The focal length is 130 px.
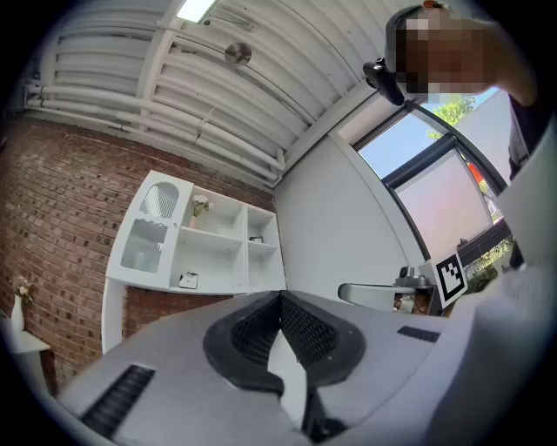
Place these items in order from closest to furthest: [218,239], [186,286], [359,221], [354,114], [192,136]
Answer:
[186,286], [218,239], [359,221], [192,136], [354,114]

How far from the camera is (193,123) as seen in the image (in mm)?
919

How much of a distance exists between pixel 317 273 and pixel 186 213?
3.696 ft

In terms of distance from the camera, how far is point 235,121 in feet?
4.298

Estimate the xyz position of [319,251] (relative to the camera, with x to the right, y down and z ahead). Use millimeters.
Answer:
(358, 255, 1122)

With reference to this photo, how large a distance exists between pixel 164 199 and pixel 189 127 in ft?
2.998

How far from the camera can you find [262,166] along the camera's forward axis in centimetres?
161.6

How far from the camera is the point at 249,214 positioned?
3.718ft

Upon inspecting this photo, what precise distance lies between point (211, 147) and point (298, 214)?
3.859 feet

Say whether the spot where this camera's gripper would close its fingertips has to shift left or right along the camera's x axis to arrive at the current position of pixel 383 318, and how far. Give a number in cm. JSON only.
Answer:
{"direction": "right", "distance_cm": 4.7}

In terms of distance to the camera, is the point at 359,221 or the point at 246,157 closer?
the point at 359,221

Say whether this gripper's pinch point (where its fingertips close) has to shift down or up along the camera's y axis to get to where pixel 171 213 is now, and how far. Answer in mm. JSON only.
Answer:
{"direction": "up", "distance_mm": 103}

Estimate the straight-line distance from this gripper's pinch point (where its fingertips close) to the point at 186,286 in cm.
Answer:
66.3

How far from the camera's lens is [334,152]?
1.268 m

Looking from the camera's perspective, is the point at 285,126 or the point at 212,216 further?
the point at 285,126

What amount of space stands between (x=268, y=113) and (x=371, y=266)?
185.0 cm

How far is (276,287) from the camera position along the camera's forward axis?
0.931 meters

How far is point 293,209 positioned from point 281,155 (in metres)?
0.774

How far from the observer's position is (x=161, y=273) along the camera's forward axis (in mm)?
463

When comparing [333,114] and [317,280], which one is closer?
[317,280]

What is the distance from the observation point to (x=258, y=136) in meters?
1.533

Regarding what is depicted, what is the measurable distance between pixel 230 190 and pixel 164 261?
3.680 ft

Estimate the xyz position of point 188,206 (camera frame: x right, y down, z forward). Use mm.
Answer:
(-642, -117, 816)

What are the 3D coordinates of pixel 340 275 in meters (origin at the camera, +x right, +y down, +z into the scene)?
(0.472, 0.410, 0.918)

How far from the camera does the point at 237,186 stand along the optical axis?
156.6 centimetres

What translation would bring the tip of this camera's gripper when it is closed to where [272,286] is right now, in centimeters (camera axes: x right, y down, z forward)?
(-5.9, 44.1, 85.0)

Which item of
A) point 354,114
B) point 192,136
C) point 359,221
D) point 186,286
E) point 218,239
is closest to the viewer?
point 186,286
